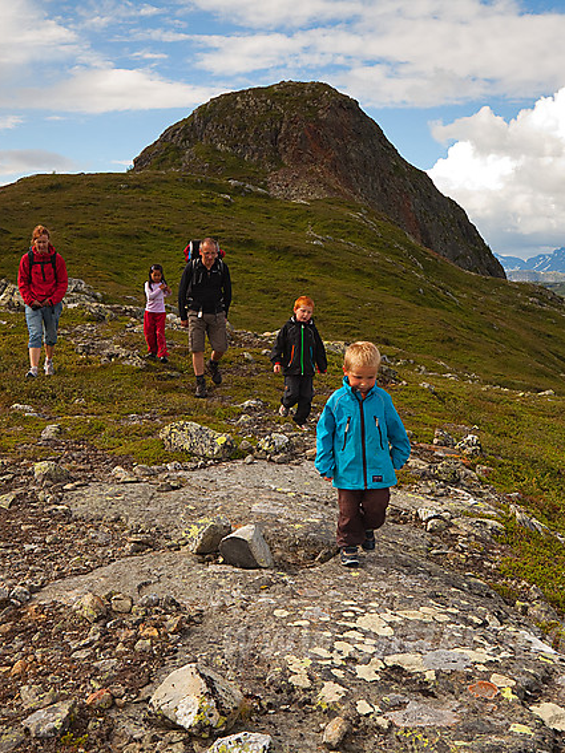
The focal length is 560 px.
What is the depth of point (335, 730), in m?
4.789
